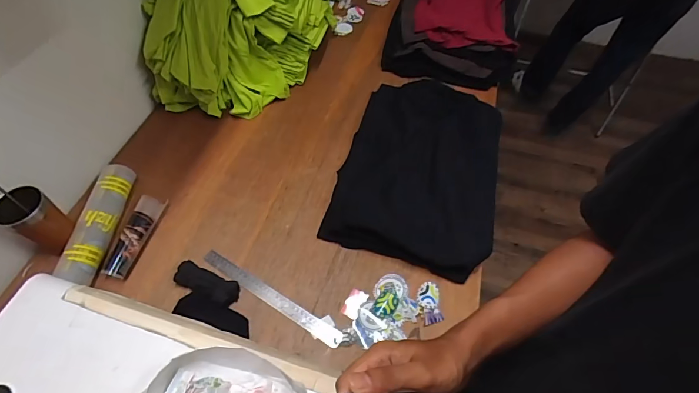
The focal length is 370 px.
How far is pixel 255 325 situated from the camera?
0.703 meters

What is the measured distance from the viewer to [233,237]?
0.797 metres

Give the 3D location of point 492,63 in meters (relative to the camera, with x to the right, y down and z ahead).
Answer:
(0.406, -0.378, 1.058)

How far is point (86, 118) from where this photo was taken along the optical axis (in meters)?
0.914

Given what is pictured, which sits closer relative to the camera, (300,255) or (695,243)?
(695,243)

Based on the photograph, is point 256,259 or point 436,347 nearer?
point 436,347

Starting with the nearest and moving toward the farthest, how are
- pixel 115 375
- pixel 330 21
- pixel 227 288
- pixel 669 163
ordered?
pixel 669 163 → pixel 115 375 → pixel 227 288 → pixel 330 21

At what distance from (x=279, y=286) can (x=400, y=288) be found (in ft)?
0.788

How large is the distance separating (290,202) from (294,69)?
41.4cm

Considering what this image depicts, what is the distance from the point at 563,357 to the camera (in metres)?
0.335

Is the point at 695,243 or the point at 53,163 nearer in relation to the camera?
the point at 695,243

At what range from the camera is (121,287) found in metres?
0.736

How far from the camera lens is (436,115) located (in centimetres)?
99.3

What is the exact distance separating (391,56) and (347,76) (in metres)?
0.141

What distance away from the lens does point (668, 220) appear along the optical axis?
0.284 m

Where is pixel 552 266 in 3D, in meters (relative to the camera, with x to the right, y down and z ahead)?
(0.226, 0.078, 0.417)

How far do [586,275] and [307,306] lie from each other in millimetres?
480

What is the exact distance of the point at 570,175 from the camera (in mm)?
1929

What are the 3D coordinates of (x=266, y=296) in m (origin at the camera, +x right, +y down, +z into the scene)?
(-0.162, 0.196, 0.730)

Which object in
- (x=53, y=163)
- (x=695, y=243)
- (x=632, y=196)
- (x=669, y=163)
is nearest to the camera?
(x=695, y=243)

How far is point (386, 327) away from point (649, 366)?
46.3 cm

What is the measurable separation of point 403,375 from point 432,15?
105.3cm

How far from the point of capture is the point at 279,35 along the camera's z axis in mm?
962
